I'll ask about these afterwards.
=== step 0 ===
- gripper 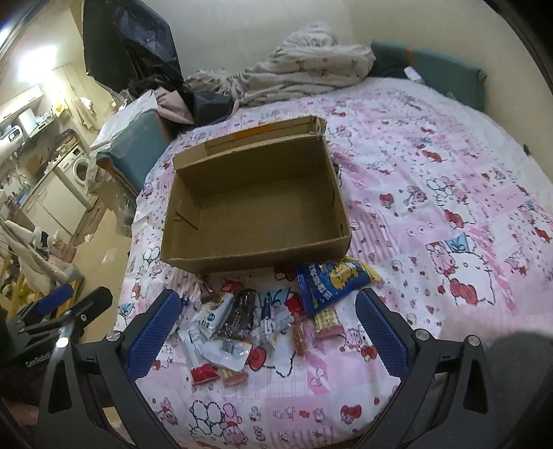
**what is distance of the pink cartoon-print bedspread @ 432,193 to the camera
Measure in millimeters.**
Around 321 mm

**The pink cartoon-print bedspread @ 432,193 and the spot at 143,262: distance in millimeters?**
Around 648 mm

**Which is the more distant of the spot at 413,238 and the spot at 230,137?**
The spot at 230,137

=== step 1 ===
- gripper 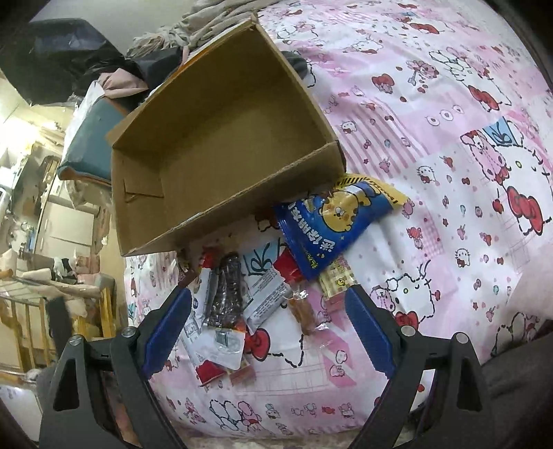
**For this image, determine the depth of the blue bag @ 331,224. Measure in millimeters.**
Around 162 mm

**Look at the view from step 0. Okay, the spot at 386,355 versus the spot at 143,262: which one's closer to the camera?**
The spot at 386,355

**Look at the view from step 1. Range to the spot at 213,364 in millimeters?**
Around 212 mm

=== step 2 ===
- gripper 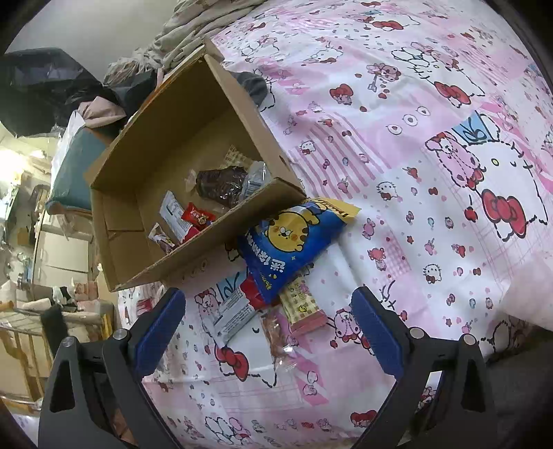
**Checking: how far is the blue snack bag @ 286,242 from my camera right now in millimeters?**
Around 176 mm

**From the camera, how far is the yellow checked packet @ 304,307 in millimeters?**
Around 179 mm

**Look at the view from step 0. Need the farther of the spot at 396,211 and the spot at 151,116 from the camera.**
The spot at 151,116

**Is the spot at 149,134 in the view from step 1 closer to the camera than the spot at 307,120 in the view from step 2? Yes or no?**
No

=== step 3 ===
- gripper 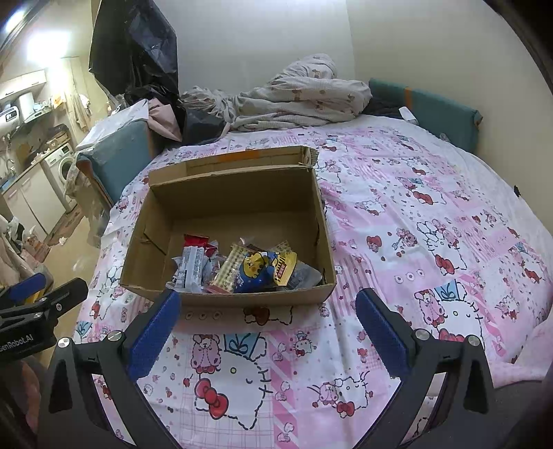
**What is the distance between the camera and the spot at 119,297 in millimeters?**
Around 319 mm

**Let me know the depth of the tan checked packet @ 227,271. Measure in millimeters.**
Around 300 mm

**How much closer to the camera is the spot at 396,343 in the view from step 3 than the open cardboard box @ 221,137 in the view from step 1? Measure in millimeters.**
222 mm

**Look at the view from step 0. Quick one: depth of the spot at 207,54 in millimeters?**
Around 1173 mm

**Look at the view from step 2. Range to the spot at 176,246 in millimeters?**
Around 291 mm

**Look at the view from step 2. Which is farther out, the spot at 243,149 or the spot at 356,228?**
The spot at 243,149

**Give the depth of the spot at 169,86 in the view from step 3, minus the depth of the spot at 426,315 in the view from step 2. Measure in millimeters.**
769 mm

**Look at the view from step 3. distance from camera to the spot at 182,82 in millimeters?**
Around 1288 mm

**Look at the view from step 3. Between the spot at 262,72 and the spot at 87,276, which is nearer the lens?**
The spot at 87,276

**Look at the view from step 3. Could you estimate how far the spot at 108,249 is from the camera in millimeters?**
Around 445 mm

